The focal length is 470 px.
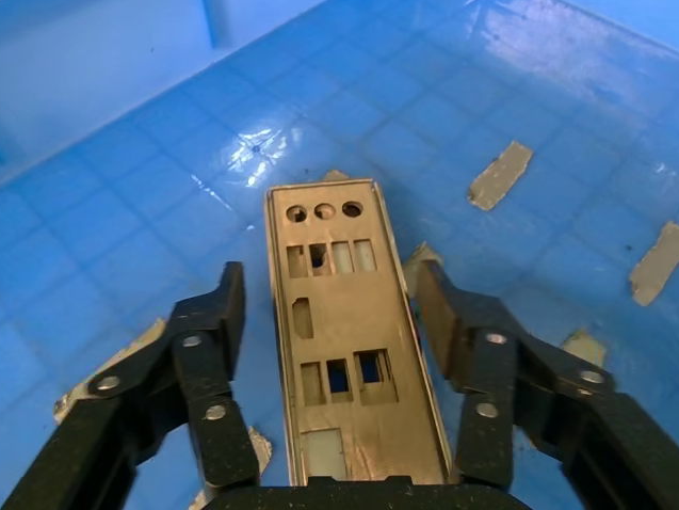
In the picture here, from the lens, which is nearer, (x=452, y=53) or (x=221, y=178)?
(x=221, y=178)

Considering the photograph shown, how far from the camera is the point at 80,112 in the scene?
0.709 feet

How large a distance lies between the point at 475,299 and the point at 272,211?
86 mm

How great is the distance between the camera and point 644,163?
23.1 centimetres

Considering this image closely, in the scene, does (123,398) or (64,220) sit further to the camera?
(64,220)

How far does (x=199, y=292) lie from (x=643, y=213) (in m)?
0.195

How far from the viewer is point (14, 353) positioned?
164mm

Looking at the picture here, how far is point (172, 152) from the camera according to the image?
0.729 ft

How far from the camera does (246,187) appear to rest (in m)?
0.213

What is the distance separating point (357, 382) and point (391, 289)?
0.118 ft

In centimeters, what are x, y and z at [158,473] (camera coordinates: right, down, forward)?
(-6.0, 7.2, 14.7)

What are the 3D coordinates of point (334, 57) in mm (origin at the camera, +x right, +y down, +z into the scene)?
(-4, -113, 267)

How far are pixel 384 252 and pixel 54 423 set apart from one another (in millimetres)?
132

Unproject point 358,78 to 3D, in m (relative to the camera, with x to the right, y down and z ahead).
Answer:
(0.010, -0.097, 0.257)

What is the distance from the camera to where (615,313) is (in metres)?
0.187

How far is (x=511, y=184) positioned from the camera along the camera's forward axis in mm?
221

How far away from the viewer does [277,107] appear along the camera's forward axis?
0.243 meters

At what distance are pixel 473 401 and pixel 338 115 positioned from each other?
17.9 cm

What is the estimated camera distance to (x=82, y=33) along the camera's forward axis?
7.71 inches

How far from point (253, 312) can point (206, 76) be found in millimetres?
148

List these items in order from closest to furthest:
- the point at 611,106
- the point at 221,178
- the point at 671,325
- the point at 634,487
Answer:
the point at 634,487 < the point at 671,325 < the point at 221,178 < the point at 611,106

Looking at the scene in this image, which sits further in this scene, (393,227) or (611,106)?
(611,106)

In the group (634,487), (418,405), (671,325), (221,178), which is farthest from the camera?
(221,178)
